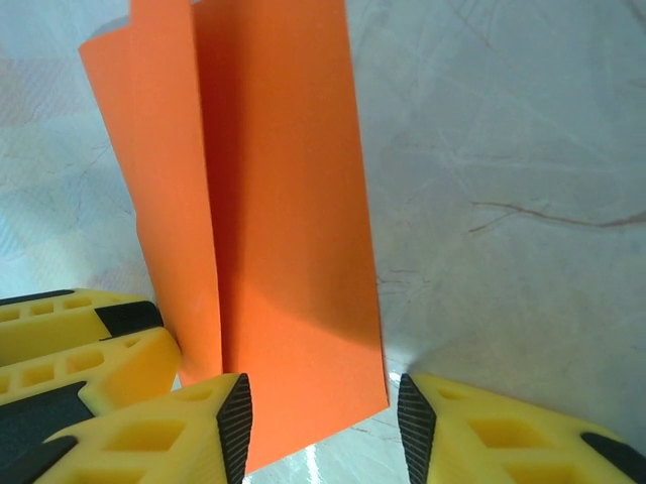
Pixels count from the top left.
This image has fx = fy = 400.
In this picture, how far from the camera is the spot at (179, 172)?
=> approximately 109 millimetres
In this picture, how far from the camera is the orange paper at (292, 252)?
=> approximately 97 millimetres
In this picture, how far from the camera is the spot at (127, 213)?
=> approximately 149 millimetres
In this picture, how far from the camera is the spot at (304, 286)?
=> approximately 99 millimetres
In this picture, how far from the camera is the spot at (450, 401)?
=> approximately 73 millimetres
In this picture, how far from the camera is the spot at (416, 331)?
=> approximately 84 millimetres
